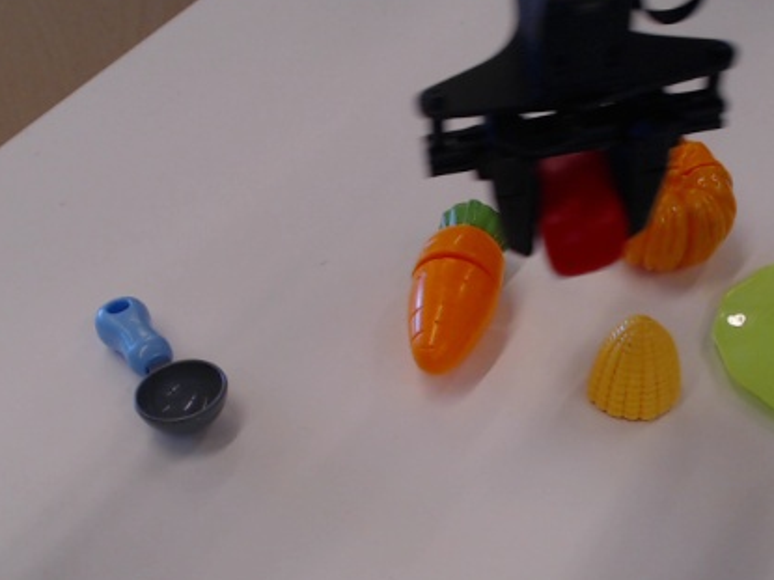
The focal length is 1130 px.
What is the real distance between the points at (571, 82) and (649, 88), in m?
0.028
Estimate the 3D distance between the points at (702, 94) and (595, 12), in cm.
7.2
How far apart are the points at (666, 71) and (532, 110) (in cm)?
4.6
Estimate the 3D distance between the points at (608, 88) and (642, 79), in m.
0.014
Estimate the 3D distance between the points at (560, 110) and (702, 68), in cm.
4.9
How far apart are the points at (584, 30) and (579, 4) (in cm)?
1.8
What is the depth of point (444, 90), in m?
0.369
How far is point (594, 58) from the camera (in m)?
0.349
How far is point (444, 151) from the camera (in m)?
0.379
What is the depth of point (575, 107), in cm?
36.1
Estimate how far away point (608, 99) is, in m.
0.363
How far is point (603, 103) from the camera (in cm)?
36.3
